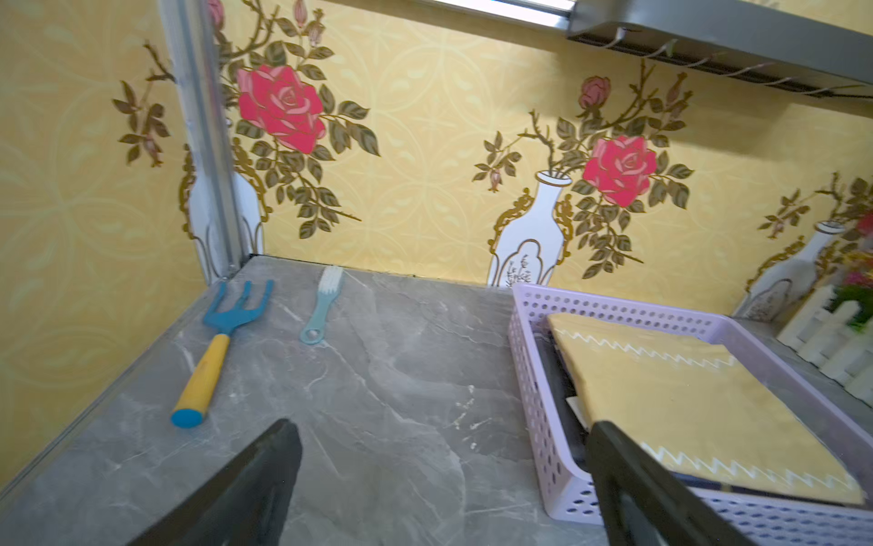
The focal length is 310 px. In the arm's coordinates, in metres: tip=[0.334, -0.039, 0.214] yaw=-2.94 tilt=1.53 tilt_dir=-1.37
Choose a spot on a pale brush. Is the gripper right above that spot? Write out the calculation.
Pale brush: at (323, 302)
Where the gripper would land: below the picture
Offset right in the picture ≈ -0.147 m
Offset up in the picture ≈ 0.320 m
Picture right, in the arm's axes = (cos(yaw), sin(yaw)) = (cos(-2.94), sin(-2.94)) = (-0.980, -0.200)
Picture up, in the arm's axes = (-sin(yaw), cos(yaw)) = (0.200, -0.980)
Move = offset right × picture right + offset up × picture up = -0.147 × (-0.980, -0.200) + 0.320 × (0.200, -0.980) = (0.208, -0.284) m
Goal = tip + move = (0.334, -0.039) + (0.208, -0.284) = (0.542, -0.323) m
Distance to move = √(0.208² + (-0.284)²) = 0.352 m
Lined up (within 0.02 m)? 0.352 ≥ 0.02, so no
